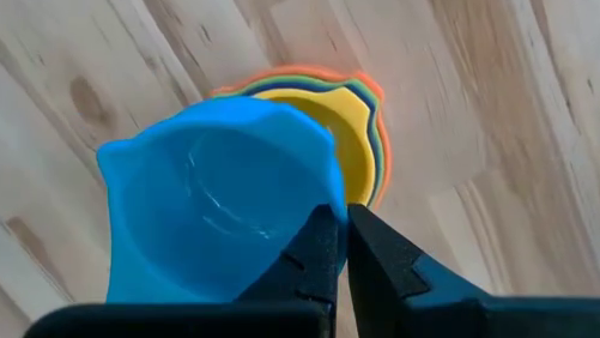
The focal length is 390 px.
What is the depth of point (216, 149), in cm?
12.1
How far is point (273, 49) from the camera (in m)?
0.213
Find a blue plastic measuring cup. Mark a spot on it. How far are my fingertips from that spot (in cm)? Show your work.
Where the fingertips would meet: pixel (344, 220), depth ≈ 10.9 cm
Blue plastic measuring cup: pixel (219, 179), depth ≈ 12.6 cm
Forward = object depth - fingertip depth = 12.6 - 10.9 = 1.7 cm
Right of the fingertips ≈ -3.9 cm
Down from the fingertips ≈ -1.0 cm
Total distance = √(forward² + right² + down²) = √(1.7² + (-3.9)² + (-1.0)²) = 4.4 cm
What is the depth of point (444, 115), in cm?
21.7
